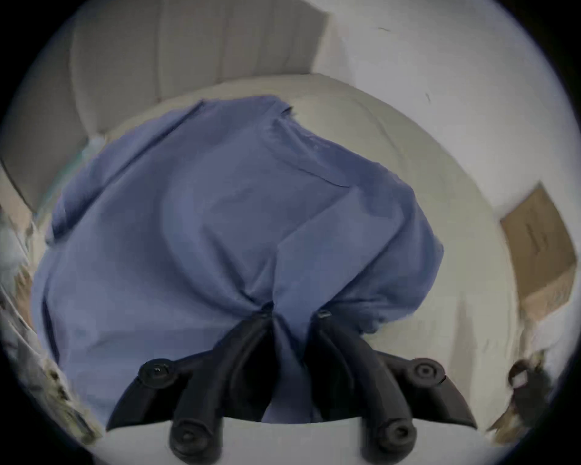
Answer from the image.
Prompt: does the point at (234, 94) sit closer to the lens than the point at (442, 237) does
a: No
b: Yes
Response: a

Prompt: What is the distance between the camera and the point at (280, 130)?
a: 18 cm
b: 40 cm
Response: a

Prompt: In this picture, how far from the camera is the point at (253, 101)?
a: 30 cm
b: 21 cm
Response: b

